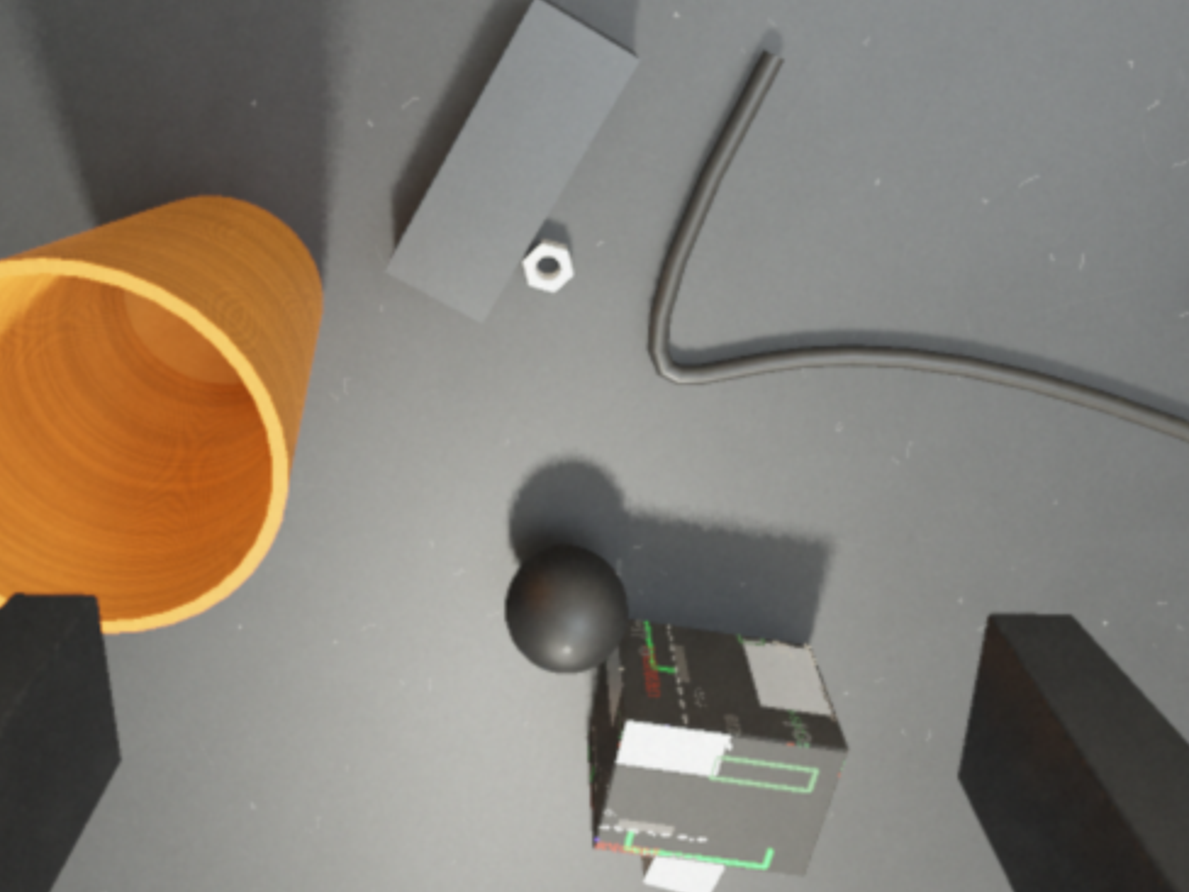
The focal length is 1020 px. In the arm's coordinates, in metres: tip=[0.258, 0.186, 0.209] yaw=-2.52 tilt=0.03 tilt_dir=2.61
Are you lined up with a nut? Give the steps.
Nut: at (539, 276)
Going straight down, the gripper lands at: (542, 205)
Error right in the picture ~ -0.001 m
Error up in the picture ~ -0.025 m
Picture right, in the arm's axes = (cos(yaw), sin(yaw)) = (cos(-2.52), sin(-2.52)) = (-0.813, -0.582)
Picture up, in the arm's axes = (-sin(yaw), cos(yaw)) = (0.582, -0.813)
Move = error right * picture right + error up * picture up = -0.001 * (-0.813, -0.582) + (-0.025) * (0.582, -0.813) = (-0.014, 0.021) m
Target = tip + move = (0.258, 0.186) + (-0.014, 0.021) = (0.244, 0.207) m
Length of the move = sqrt((-0.014)**2 + 0.021**2) = 0.025 m
Lined up (within 0.02 m)? 0.025 >= 0.02, so no
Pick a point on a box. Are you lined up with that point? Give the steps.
Box: at (712, 749)
Going straight down, the gripper lands at: (542, 205)
Error right in the picture ~ 0.054 m
Error up in the picture ~ -0.162 m
Picture right, in the arm's axes = (cos(yaw), sin(yaw)) = (cos(-2.52), sin(-2.52)) = (-0.813, -0.582)
Picture up, in the arm's axes = (-sin(yaw), cos(yaw)) = (0.582, -0.813)
Move = error right * picture right + error up * picture up = 0.054 * (-0.813, -0.582) + (-0.162) * (0.582, -0.813) = (-0.138, 0.100) m
Target = tip + move = (0.258, 0.186) + (-0.138, 0.100) = (0.120, 0.286) m
Length of the move = sqrt((-0.138)**2 + 0.100**2) = 0.170 m
Lined up (within 0.02 m)? 0.170 >= 0.02, so no
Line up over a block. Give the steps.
Block: at (512, 159)
Going straight down, the gripper lands at: (542, 205)
Error right in the picture ~ -0.009 m
Error up in the picture ~ 0.014 m
Picture right, in the arm's axes = (cos(yaw), sin(yaw)) = (cos(-2.52), sin(-2.52)) = (-0.813, -0.582)
Picture up, in the arm's axes = (-sin(yaw), cos(yaw)) = (0.582, -0.813)
Move = error right * picture right + error up * picture up = -0.009 * (-0.813, -0.582) + 0.014 * (0.582, -0.813) = (0.015, -0.006) m
Target = tip + move = (0.258, 0.186) + (0.015, -0.006) = (0.273, 0.180) m
Length of the move = sqrt(0.015**2 + (-0.006)**2) = 0.016 m
Lined up to begin with (within 0.02 m)? 0.016 < 0.02, so yes
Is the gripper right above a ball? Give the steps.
Ball: at (566, 610)
Going straight down, the gripper lands at: (542, 205)
Error right in the picture ~ 0.009 m
Error up in the picture ~ -0.121 m
Picture right, in the arm's axes = (cos(yaw), sin(yaw)) = (cos(-2.52), sin(-2.52)) = (-0.813, -0.582)
Picture up, in the arm's axes = (-sin(yaw), cos(yaw)) = (0.582, -0.813)
Move = error right * picture right + error up * picture up = 0.009 * (-0.813, -0.582) + (-0.121) * (0.582, -0.813) = (-0.078, 0.093) m
Target = tip + move = (0.258, 0.186) + (-0.078, 0.093) = (0.180, 0.279) m
Length of the move = sqrt((-0.078)**2 + 0.093**2) = 0.121 m
Lined up (within 0.02 m)? 0.121 >= 0.02, so no
